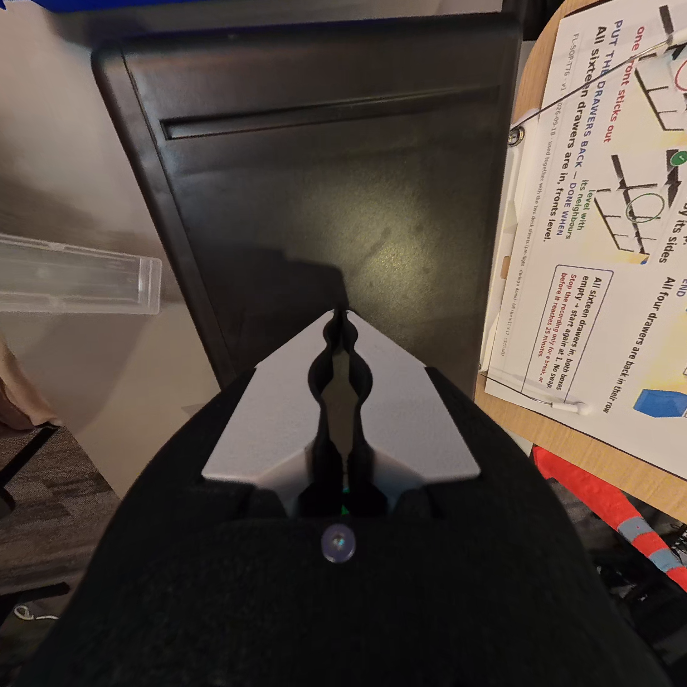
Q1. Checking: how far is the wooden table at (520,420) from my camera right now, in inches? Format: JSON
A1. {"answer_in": 11.6}

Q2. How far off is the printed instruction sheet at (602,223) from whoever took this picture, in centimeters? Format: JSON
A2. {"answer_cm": 19.3}

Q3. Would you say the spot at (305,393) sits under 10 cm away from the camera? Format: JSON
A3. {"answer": true}

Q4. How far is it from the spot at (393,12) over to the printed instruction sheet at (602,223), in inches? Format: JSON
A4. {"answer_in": 10.2}

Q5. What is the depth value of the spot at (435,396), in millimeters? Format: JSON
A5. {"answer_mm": 85}

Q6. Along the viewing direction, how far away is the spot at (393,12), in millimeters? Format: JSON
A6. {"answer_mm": 258}

